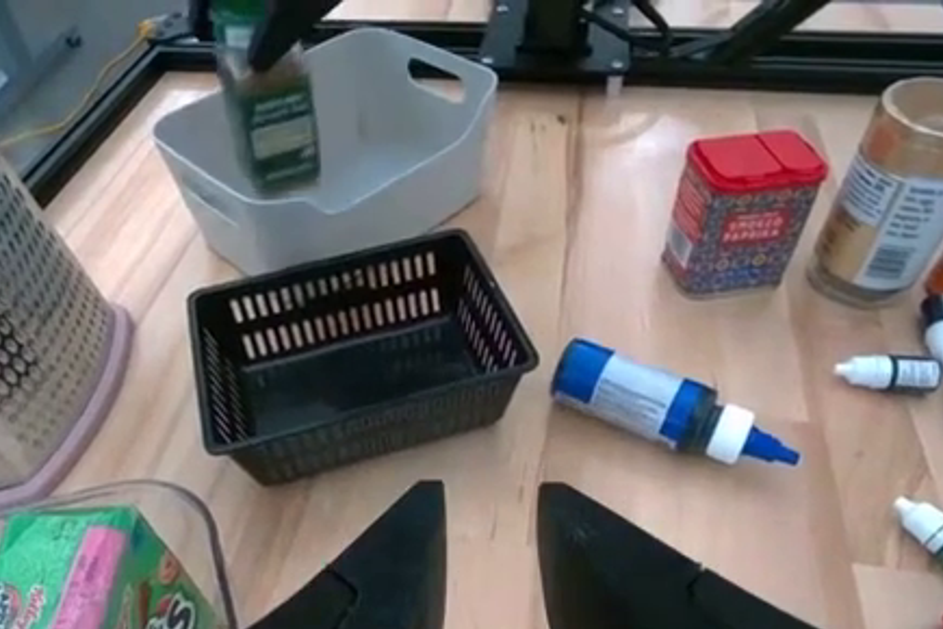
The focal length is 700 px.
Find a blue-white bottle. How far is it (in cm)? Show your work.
Pixel: (657, 404)
Edges: (559, 367), (798, 457)
Size in the image = sqrt((798 - 559)^2 + (457 - 367)^2) = 255 px
Actual size ≈ 11.9 cm
Distance = focal length * actual size / size in the image = 700 * 11.9 / 255 = 32.7 cm
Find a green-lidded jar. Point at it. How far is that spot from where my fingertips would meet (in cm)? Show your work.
Where the fingertips would meet: at (495, 519), depth ≈ 11.0 cm
Green-lidded jar: at (267, 98), depth ≈ 38.2 cm
Ahead = object depth - fingertip depth = 38.2 - 11.0 = 27.2 cm
Right of the fingertips ≈ -9.9 cm
Down from the fingertips ≈ -18.2 cm
Straight-line distance = sqrt(ahead^2 + right^2 + down^2) = sqrt(27.2^2 + (-9.9)^2 + (-18.2)^2) = 34.2 cm
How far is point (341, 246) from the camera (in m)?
0.41
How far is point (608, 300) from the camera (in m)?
0.43
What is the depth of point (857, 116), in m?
0.55
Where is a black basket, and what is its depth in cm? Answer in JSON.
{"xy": [365, 354], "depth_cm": 40.7}
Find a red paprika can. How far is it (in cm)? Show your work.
Pixel: (755, 174)
Edges: (724, 290), (764, 132)
Size in the image = sqrt((764 - 724)^2 + (290 - 132)^2) = 163 px
Actual size ≈ 9.0 cm
Distance = focal length * actual size / size in the image = 700 * 9.0 / 163 = 38.7 cm
